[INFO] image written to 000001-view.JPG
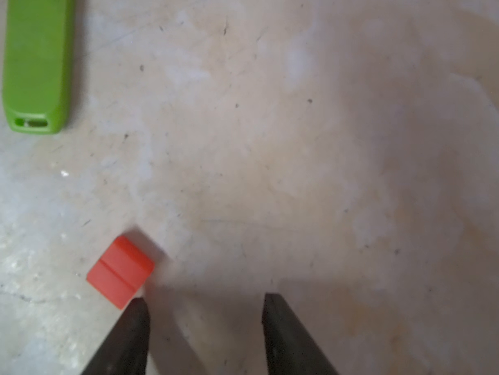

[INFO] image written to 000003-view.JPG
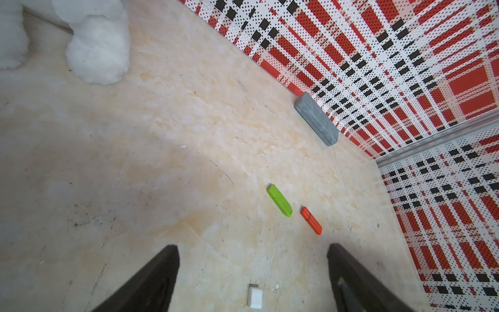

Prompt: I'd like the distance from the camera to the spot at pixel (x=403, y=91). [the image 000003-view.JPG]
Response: Close to 574mm.

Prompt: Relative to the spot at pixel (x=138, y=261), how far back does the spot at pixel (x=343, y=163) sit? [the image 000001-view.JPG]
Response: 22mm.

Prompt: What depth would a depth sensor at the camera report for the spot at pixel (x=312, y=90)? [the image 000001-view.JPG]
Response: Maybe 108mm.

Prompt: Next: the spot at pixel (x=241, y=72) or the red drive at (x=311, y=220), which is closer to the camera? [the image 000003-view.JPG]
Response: the red drive at (x=311, y=220)

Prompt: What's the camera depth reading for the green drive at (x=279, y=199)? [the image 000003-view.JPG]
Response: Maybe 305mm.

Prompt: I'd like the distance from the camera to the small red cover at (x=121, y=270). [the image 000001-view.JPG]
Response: About 89mm from the camera.

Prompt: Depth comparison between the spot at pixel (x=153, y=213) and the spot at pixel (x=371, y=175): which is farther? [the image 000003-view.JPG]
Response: The spot at pixel (x=371, y=175) is farther.

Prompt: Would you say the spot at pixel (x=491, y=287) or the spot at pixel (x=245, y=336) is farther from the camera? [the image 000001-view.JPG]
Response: The spot at pixel (x=491, y=287) is more distant.

